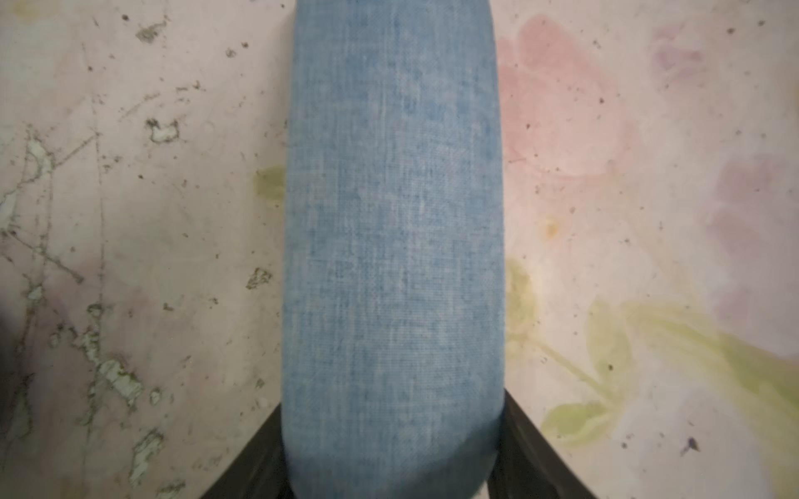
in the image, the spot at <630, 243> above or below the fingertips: Above.
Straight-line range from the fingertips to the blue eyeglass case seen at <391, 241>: 0.058 m.
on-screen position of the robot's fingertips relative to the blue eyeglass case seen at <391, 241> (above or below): Below.
